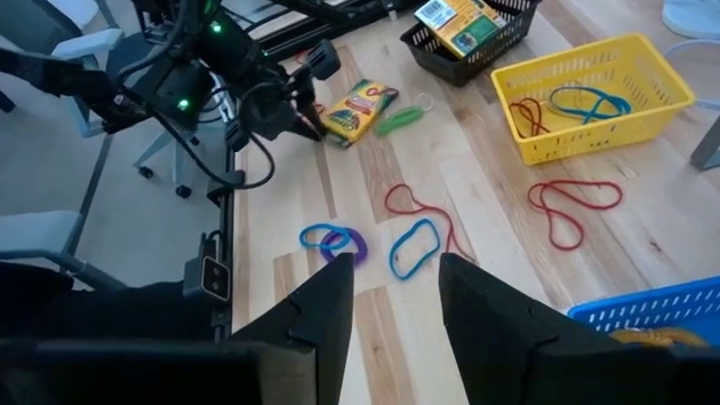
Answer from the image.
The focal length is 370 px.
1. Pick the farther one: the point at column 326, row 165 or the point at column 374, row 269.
The point at column 326, row 165
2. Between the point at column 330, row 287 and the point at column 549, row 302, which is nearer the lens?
The point at column 330, row 287
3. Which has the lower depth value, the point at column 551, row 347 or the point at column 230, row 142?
The point at column 551, row 347
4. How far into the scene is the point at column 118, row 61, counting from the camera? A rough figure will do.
1.66 meters
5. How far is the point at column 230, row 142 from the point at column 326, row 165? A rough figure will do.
0.13 meters
